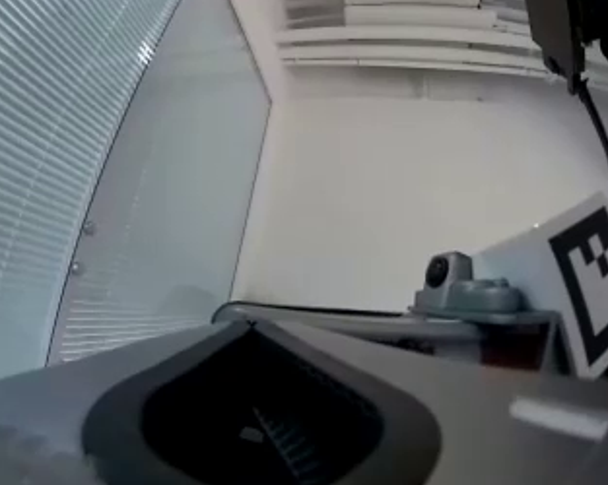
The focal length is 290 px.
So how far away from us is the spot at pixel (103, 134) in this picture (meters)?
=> 0.602 meters.
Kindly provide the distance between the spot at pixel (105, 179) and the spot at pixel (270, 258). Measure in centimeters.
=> 122.2 centimeters.
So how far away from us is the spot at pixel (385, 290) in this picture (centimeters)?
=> 174.7 centimeters.
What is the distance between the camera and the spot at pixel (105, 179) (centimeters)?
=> 62.8 centimeters.
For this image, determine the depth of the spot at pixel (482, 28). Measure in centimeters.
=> 145.5 centimeters.
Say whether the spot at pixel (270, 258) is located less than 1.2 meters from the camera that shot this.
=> No.
